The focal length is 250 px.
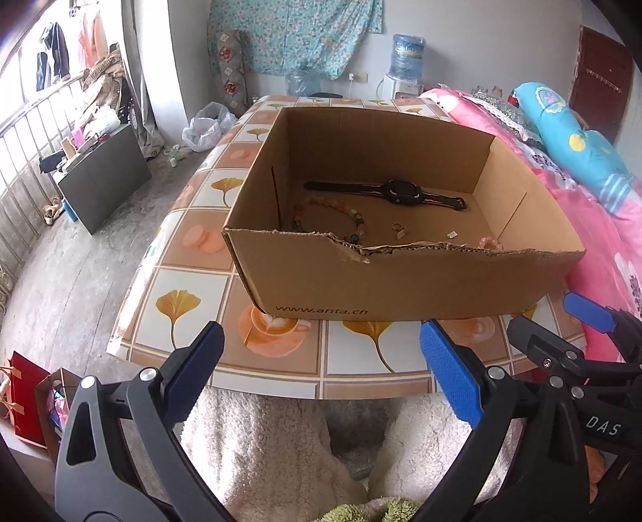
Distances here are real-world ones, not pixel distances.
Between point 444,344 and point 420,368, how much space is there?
0.125 meters

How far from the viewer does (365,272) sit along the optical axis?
149mm

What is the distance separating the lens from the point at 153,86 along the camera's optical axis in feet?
3.516

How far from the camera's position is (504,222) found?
26.3cm

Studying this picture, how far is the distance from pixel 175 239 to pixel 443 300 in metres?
0.305

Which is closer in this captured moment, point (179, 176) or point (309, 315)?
point (309, 315)

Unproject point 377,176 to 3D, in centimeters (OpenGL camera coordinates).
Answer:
(7.9, 11.4, -33.7)

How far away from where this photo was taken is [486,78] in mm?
1408

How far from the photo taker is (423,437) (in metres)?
0.199

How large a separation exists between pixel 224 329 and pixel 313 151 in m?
0.247

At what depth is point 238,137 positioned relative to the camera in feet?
1.456

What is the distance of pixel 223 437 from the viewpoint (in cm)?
15.7

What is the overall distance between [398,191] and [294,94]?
1755 millimetres

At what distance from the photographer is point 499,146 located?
252 millimetres

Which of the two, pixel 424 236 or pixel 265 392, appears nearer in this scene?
pixel 265 392

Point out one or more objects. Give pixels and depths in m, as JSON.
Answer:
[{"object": "box", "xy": [401, 276], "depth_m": 0.152}, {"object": "table", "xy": [192, 289], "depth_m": 0.232}]

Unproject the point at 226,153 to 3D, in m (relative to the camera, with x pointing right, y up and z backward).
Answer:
(-0.179, 0.190, -0.403)
